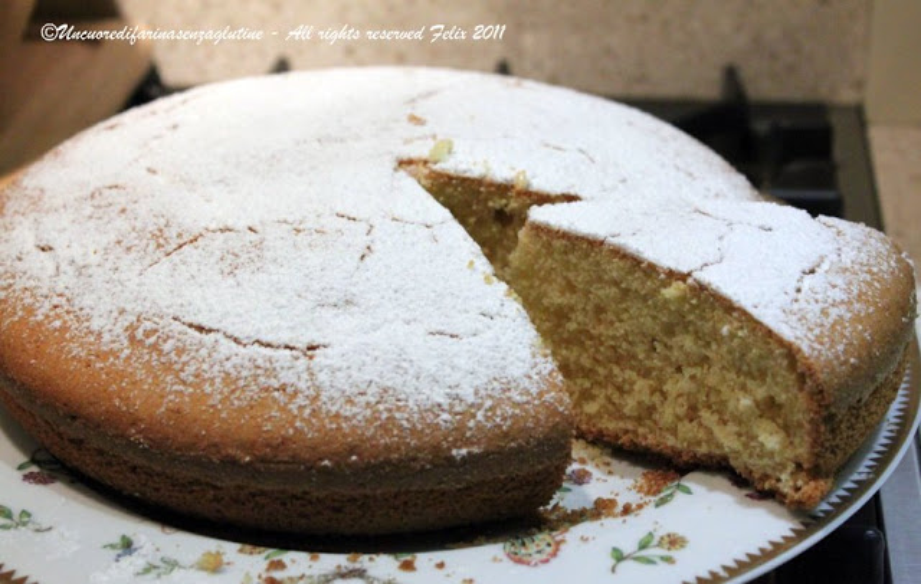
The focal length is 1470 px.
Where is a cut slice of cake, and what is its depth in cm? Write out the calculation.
Position in the image: (721, 330)
Edges: (511, 272), (900, 381)
Apparent span = sqrt((900 - 511)**2 + (381 - 272)**2) = 404 px
Physical span ~ 11.0 cm
Distance = focal length * physical span / apparent span = 1470 * 11.0 / 404 = 40.0 cm
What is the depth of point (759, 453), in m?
0.390
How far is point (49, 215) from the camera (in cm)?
44.0
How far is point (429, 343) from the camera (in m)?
0.379
